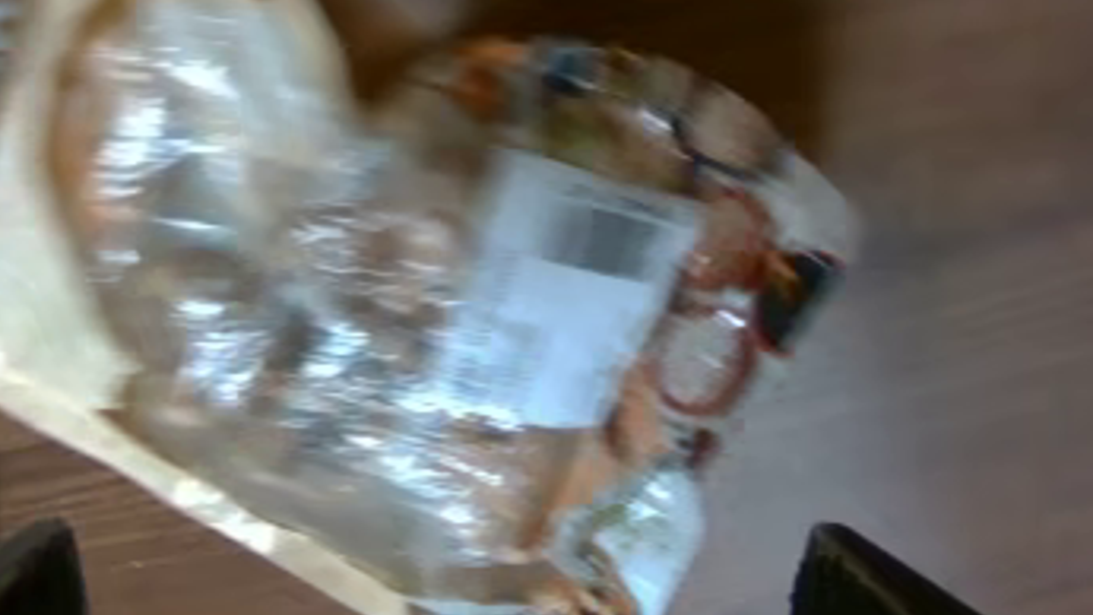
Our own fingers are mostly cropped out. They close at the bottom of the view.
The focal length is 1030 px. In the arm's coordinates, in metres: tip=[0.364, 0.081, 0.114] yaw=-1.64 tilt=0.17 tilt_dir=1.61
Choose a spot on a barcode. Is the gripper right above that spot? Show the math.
Barcode: pixel (584, 226)
Where the gripper would land: (521, 198)
Offset right in the picture ≈ 0.010 m
Offset up in the picture ≈ -0.004 m
Picture right, in the arm's axes = (cos(yaw), sin(yaw)) = (cos(-1.64), sin(-1.64)) = (-0.069, -0.998)
Picture up, in the arm's axes = (-sin(yaw), cos(yaw)) = (0.998, -0.069)
Move = offset right × picture right + offset up × picture up = 0.010 × (-0.069, -0.998) + (-0.004) × (0.998, -0.069) = (-0.005, -0.010) m
Goal = tip + move = (0.364, 0.081) + (-0.005, -0.010) = (0.359, 0.071) m
Length of the move = √((-0.005)² + (-0.010)²) = 0.011 m
Lined up (within 0.02 m)? 0.011 < 0.02, so yes
